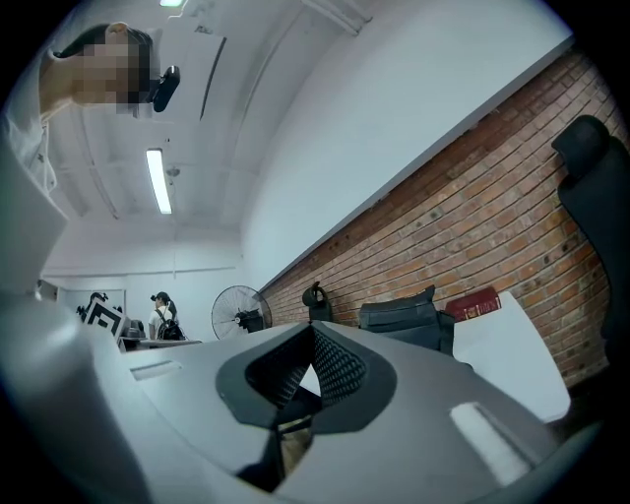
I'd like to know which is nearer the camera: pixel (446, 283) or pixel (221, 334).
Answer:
Pixel (446, 283) is closer.
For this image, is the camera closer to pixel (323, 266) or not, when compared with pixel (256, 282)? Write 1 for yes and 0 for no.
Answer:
1
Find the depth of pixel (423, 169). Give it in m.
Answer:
Around 0.60 m.
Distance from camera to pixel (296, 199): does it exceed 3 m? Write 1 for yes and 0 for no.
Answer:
0
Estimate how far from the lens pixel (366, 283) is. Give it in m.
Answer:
Approximately 0.92 m.
